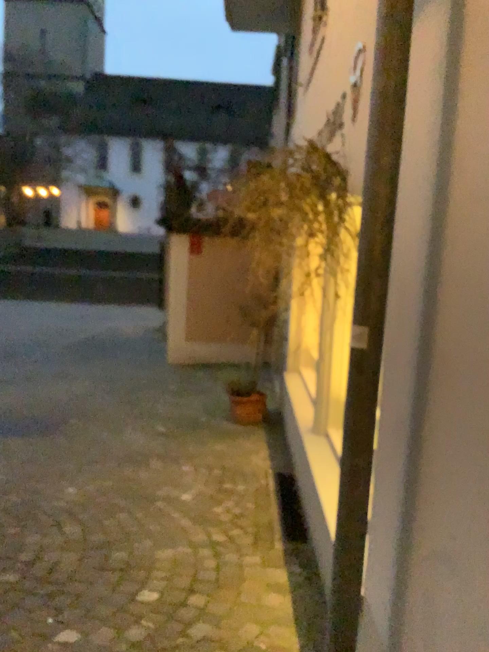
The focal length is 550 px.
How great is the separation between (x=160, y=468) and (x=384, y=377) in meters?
2.96

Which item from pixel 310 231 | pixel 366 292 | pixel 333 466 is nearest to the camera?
pixel 366 292

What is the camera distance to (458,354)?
1021 millimetres

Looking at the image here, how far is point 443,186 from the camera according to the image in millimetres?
1189

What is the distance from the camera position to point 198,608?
7.58 feet

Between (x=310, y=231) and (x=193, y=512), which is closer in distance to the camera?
(x=310, y=231)

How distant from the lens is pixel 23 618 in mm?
2246

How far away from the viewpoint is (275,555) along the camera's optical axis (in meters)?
2.72

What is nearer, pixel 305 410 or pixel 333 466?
pixel 333 466

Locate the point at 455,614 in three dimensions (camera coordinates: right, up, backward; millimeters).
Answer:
(374, -519, -970)

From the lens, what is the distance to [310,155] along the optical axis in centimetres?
218

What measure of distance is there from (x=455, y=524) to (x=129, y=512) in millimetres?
2642

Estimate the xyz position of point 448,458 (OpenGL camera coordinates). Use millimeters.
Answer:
(380, -259, -1024)

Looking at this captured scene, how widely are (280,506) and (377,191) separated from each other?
8.18 ft

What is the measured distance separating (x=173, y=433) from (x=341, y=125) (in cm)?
309

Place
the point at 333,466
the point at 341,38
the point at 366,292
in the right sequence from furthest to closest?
the point at 341,38, the point at 333,466, the point at 366,292

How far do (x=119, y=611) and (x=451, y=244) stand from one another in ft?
6.75

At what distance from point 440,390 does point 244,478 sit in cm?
286

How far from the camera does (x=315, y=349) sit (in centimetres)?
298

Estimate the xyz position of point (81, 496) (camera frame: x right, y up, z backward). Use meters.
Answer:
(-1.03, -1.14, -3.52)

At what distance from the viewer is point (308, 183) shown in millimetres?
2084

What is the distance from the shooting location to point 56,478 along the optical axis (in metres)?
3.87
